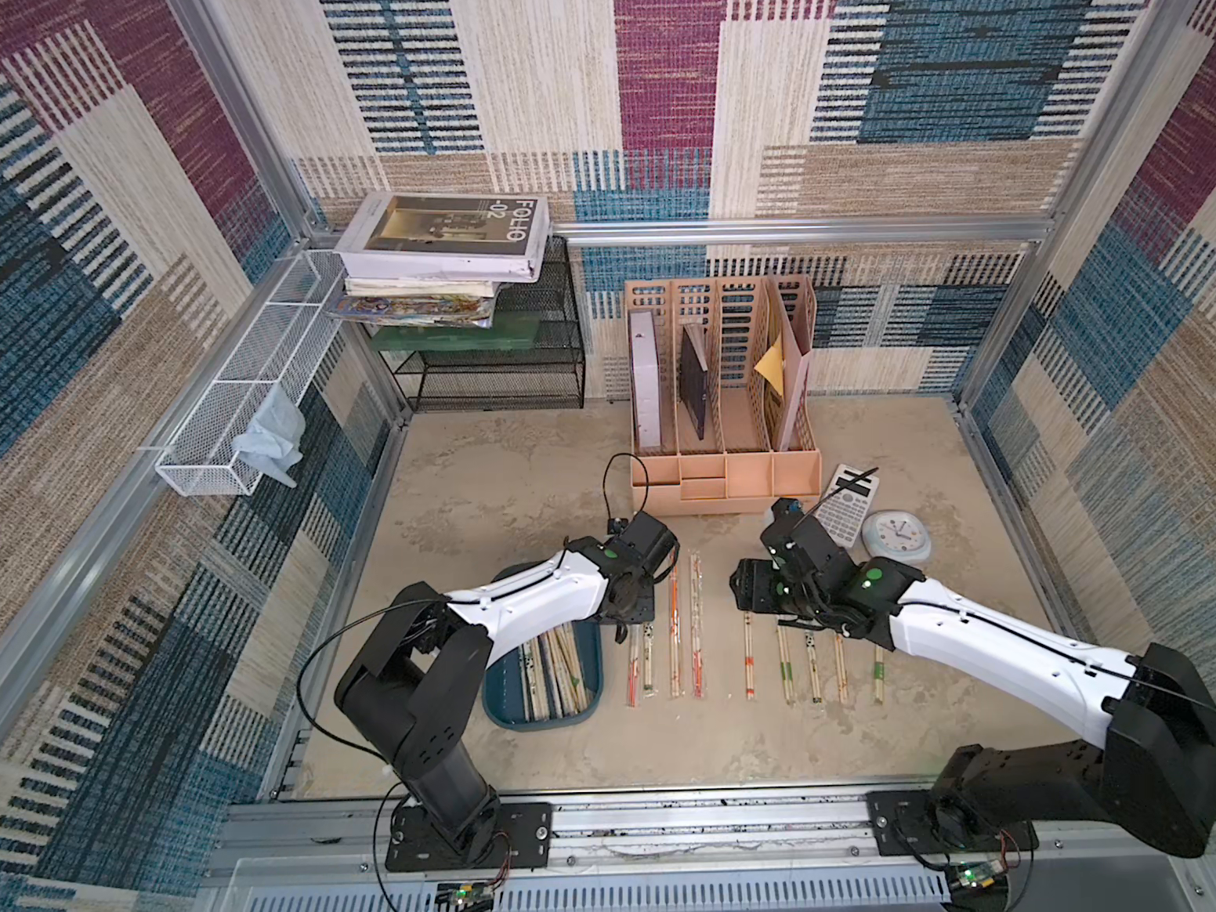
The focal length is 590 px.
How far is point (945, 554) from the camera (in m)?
1.001
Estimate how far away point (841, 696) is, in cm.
85.8
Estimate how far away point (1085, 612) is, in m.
0.949
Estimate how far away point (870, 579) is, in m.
0.602
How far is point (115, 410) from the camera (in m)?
0.623
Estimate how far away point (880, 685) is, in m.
0.870
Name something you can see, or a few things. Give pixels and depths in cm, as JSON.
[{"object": "crumpled pale blue cloth", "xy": [273, 442], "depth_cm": 67.6}, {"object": "green folder on rack", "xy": [510, 331], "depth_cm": 103.6}, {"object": "white binder in organizer", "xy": [643, 345], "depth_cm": 103.9}, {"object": "black notebook in organizer", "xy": [692, 352], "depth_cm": 106.9}, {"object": "black wire shelf rack", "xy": [551, 376], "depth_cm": 122.2}, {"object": "yellow paper folder", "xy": [769, 366], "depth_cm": 91.8}]
